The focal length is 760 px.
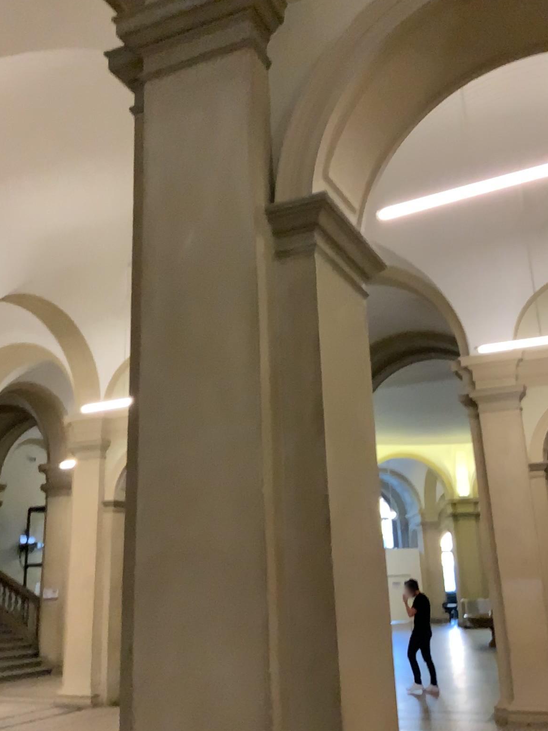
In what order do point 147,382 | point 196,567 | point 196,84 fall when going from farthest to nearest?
1. point 196,84
2. point 147,382
3. point 196,567

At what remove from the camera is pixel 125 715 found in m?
2.73

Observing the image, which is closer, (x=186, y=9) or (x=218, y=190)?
(x=218, y=190)

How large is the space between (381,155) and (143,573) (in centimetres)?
230

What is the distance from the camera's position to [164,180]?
10.7 ft

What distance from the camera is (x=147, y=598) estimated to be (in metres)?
2.79

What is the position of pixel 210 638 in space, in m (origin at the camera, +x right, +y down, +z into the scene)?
(-0.22, 0.93, 2.64)

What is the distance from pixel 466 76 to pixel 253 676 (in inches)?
110

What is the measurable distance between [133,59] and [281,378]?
5.81 ft

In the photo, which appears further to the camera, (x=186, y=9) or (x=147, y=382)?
(x=186, y=9)

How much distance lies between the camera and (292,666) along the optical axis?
2640 mm

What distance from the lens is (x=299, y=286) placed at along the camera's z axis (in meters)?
3.09

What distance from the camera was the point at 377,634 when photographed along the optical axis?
2742 millimetres

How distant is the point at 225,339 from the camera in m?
2.89

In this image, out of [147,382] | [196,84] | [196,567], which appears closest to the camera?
[196,567]

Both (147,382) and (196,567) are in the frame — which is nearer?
(196,567)

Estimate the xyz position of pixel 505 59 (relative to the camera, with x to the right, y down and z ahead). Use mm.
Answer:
(1075, -1421, 3492)

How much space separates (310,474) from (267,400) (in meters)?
0.33

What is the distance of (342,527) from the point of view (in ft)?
9.10

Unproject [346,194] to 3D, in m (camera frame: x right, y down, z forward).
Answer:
(0.33, -0.78, 3.46)

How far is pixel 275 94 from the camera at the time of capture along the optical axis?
10.8 ft

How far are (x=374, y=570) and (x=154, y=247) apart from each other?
5.17ft

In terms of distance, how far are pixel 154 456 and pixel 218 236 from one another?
0.90 metres
